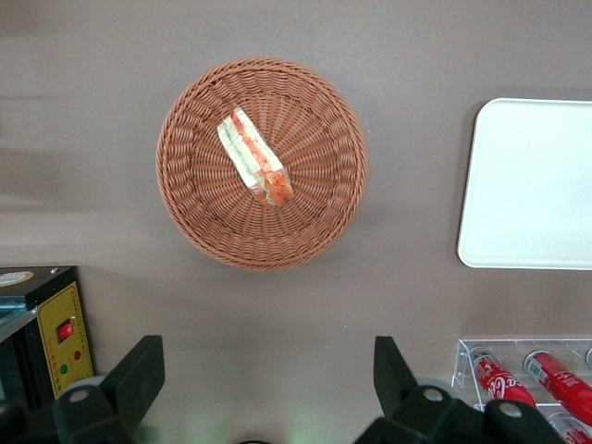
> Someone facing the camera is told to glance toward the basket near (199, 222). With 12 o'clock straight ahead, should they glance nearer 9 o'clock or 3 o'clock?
3 o'clock
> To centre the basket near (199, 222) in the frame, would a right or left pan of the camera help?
left
